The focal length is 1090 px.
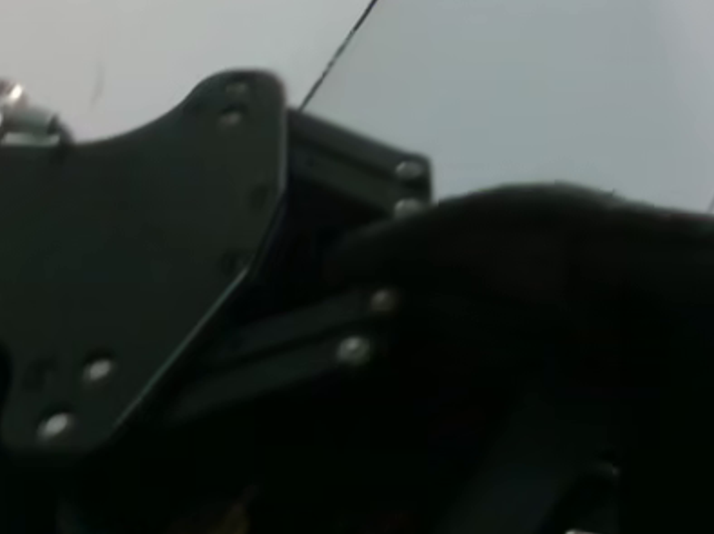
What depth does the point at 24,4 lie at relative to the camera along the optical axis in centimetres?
74.8

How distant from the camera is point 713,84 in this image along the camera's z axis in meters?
0.735

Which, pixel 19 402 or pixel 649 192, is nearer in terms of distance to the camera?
pixel 19 402

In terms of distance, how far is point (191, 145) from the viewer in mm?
157

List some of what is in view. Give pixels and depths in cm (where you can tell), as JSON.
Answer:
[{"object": "black plate", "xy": [131, 281], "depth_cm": 14.0}, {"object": "bag", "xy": [676, 350]}]

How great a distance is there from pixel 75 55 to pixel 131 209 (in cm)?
66.5

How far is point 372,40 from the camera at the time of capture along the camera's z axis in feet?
3.057

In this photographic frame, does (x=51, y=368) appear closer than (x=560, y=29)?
Yes

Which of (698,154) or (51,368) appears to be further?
(698,154)

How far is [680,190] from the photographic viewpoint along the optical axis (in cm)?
70.2

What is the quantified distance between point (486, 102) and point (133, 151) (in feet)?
2.263

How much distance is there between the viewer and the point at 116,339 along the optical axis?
134 millimetres

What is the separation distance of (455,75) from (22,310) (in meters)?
0.745

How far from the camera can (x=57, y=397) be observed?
13.1cm

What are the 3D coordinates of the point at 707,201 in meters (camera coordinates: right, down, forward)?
(0.224, -0.042, 0.687)

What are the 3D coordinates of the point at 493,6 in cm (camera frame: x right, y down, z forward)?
(11.1, -21.2, 88.3)

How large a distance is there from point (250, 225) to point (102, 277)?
1.9cm

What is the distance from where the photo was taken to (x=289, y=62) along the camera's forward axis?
90.7 centimetres
